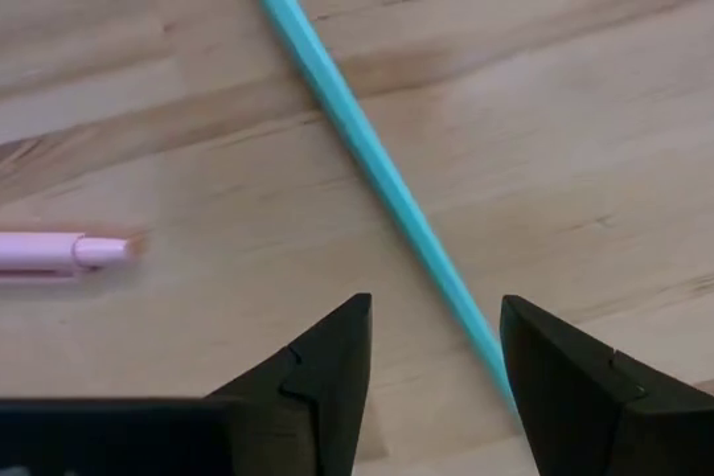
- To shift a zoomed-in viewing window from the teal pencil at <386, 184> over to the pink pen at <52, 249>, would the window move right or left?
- left
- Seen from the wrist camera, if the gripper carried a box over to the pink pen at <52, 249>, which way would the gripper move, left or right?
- left
